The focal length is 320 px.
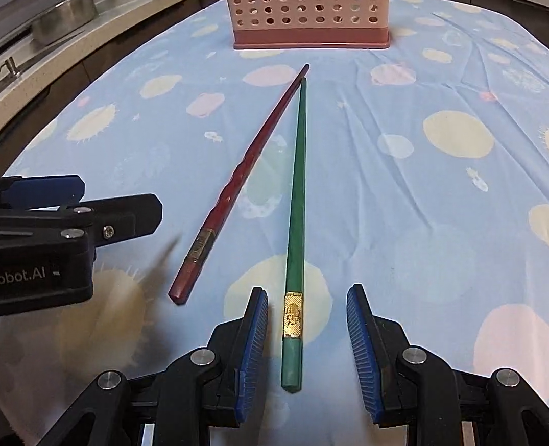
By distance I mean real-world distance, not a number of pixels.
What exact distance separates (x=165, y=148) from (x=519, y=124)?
275 mm

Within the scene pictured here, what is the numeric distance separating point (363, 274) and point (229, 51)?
0.323 meters

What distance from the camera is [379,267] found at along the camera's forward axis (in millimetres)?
135

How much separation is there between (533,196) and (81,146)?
1.208 feet

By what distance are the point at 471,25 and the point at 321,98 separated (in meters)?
0.351

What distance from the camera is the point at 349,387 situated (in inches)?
4.11

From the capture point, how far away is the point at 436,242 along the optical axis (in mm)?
136

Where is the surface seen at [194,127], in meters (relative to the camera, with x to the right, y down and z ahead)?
(-0.064, -0.074, 0.235)

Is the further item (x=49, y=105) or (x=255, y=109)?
(x=49, y=105)

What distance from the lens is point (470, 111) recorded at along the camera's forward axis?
200mm

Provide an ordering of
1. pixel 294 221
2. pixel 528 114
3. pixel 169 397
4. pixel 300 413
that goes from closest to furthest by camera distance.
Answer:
pixel 169 397
pixel 300 413
pixel 294 221
pixel 528 114

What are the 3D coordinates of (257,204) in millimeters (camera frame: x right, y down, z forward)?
(-9, -10, 171)

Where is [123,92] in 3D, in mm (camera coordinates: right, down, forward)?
(-183, -152, 322)

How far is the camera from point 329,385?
0.106 meters

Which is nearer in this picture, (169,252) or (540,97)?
(169,252)

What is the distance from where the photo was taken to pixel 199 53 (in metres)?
0.355

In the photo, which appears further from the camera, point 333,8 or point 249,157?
point 333,8

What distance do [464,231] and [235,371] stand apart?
0.126 m

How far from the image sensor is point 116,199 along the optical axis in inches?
4.85

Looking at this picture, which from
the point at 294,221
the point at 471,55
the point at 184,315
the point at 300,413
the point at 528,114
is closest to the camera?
the point at 300,413

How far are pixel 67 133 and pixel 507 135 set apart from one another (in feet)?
1.368

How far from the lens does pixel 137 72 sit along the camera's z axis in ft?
1.177

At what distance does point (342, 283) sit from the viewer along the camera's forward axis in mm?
133
